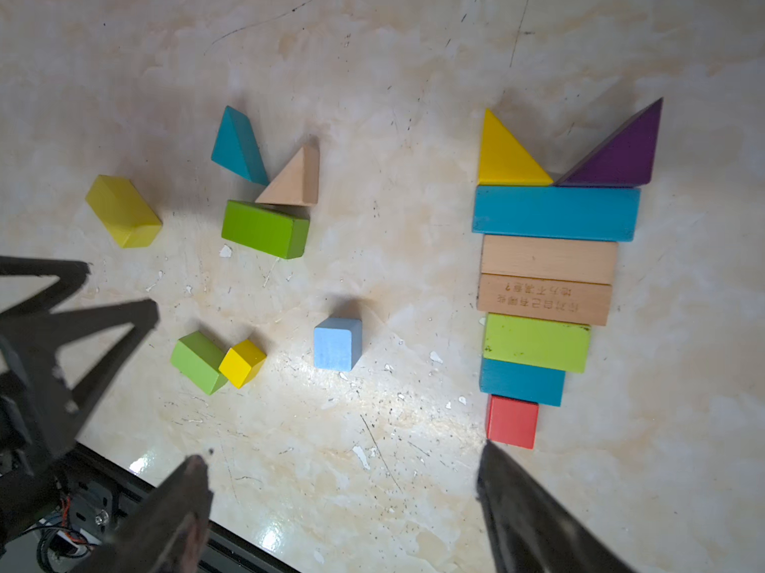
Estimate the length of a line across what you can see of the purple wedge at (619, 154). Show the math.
Real span ≈ 3.1 cm
Edge pixels: (606, 139), (644, 184)
Span in pixels = √((644 − 606)² + (184 − 139)²) = 59 px
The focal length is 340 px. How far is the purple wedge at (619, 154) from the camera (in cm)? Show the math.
Depth = focal length × real span / span in pixels = 340 × 3.1 / 59 = 17.9 cm
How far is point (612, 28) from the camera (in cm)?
20.5
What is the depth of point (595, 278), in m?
0.210
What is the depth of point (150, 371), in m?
0.351
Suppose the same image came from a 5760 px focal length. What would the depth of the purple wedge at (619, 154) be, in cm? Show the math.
Depth = focal length × real span / span in pixels = 5760 × 3.1 / 59 = 302.6 cm
